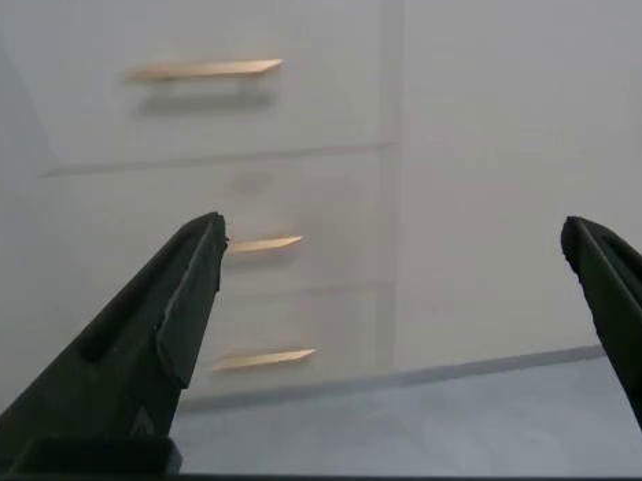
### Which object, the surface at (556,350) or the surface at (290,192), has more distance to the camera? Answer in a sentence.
The surface at (556,350), it's more distant.

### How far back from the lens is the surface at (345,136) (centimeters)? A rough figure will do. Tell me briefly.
Depth: 52 centimeters.

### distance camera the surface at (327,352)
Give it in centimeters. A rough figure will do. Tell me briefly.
76 centimeters from the camera.

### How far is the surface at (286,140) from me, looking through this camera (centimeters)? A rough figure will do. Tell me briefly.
Around 52 centimeters.

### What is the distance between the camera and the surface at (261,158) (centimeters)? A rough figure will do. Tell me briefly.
53 centimeters, roughly.

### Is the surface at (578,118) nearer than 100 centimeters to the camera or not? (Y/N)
Y

